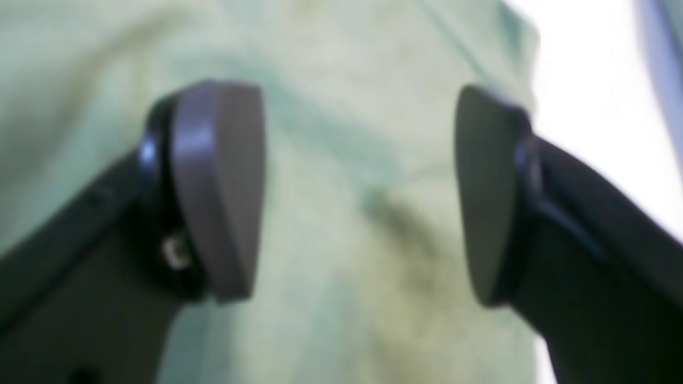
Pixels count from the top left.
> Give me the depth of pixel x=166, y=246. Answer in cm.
9.0 cm
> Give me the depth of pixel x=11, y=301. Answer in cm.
6.3 cm
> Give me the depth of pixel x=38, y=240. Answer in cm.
7.5 cm
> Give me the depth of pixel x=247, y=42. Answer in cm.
17.4 cm
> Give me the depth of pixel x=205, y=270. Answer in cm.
9.4 cm
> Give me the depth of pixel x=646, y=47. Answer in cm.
21.4 cm
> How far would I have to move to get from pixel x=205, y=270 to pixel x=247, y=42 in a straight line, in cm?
10.3 cm
